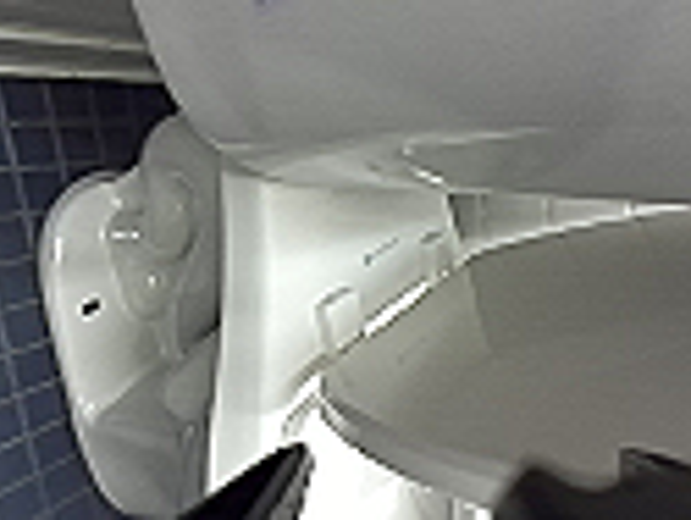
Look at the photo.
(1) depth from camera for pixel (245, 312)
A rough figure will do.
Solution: 33 centimetres
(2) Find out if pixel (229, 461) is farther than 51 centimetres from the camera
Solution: no
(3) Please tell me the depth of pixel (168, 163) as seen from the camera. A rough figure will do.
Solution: 52 centimetres
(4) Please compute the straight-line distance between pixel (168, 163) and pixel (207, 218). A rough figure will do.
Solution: 7 centimetres
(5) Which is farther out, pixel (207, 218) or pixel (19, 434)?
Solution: pixel (19, 434)
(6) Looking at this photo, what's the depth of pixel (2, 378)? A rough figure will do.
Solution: 60 centimetres
